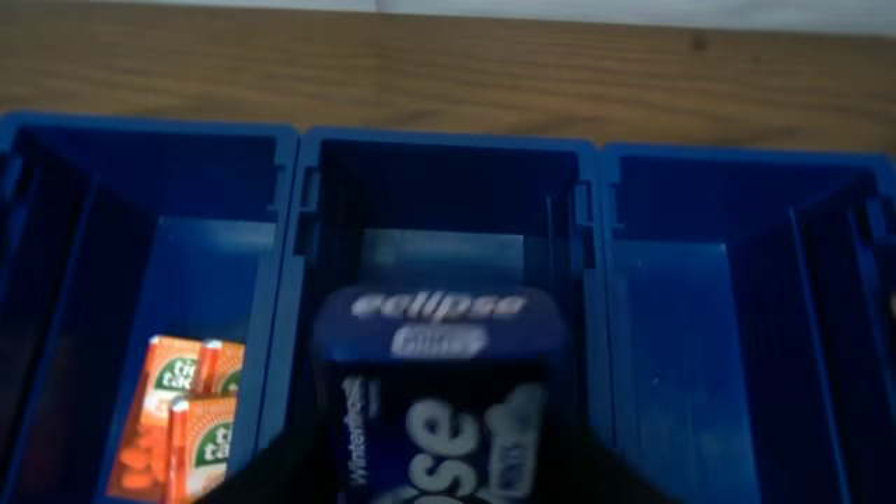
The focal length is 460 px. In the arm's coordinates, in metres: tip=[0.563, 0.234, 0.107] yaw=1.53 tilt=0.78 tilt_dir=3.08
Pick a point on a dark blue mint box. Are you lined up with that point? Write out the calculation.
Dark blue mint box: at (434, 378)
Where the gripper would land, going straight down: (447, 396)
Offset right in the picture ≈ -0.002 m
Offset up in the picture ≈ 0.003 m
Picture right, in the arm's axes = (cos(yaw), sin(yaw)) = (cos(1.53), sin(1.53)) = (0.041, 0.999)
Picture up, in the arm's axes = (-sin(yaw), cos(yaw)) = (-0.999, 0.041)
Move = offset right × picture right + offset up × picture up = -0.002 × (0.041, 0.999) + 0.003 × (-0.999, 0.041) = (-0.003, -0.002) m
Goal = tip + move = (0.563, 0.234) + (-0.003, -0.002) = (0.560, 0.232) m
Distance to move = √((-0.003)² + (-0.002)²) = 0.004 m
Lined up (within 0.02 m)? 0.004 < 0.02, so yes
